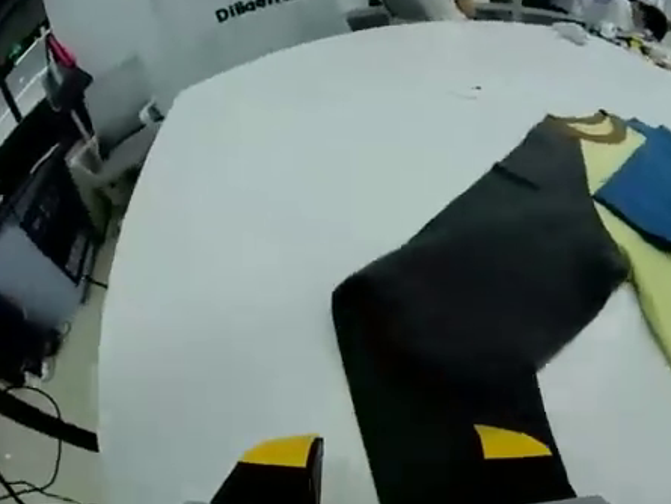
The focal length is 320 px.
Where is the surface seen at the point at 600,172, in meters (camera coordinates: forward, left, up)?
(0.214, -0.238, 0.084)

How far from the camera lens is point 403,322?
164mm

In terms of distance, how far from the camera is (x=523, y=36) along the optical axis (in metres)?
0.616

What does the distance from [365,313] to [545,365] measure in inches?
4.15

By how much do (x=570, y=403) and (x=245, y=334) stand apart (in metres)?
0.197

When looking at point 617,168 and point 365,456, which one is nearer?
point 365,456

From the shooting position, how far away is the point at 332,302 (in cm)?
18.4

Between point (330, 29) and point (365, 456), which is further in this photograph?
point (330, 29)

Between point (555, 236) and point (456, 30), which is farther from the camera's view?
point (456, 30)

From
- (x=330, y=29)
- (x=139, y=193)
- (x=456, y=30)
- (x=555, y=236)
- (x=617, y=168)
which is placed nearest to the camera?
(x=555, y=236)

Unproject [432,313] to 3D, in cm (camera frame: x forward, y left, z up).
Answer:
(16.3, -5.1, -3.2)

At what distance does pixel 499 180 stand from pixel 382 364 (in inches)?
7.01

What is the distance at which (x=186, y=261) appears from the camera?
0.835ft

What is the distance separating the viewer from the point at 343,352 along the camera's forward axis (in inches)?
6.65

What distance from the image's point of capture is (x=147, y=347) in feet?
0.679

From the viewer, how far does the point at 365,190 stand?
0.258 meters

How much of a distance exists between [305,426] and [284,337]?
0.056 meters

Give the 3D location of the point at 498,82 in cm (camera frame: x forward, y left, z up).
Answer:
(38.0, -22.5, 26.0)

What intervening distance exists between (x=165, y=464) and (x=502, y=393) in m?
0.204

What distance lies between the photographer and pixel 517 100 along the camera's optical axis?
0.335 m

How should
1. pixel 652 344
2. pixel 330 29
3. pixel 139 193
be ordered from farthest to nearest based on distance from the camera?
pixel 330 29 → pixel 139 193 → pixel 652 344

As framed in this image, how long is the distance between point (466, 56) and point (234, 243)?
0.526 metres

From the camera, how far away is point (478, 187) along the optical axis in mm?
233
